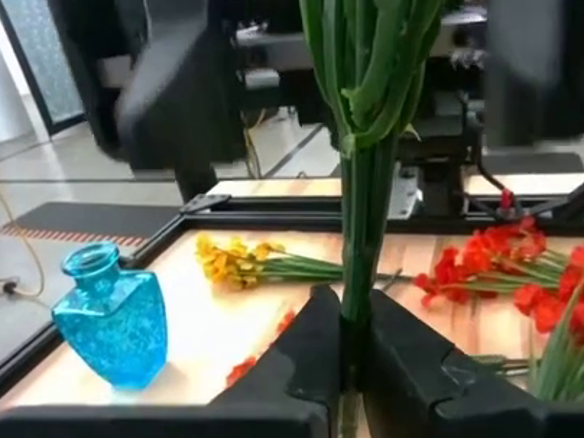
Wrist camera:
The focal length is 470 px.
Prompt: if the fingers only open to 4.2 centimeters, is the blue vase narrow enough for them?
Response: No

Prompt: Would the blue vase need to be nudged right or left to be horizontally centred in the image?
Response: right

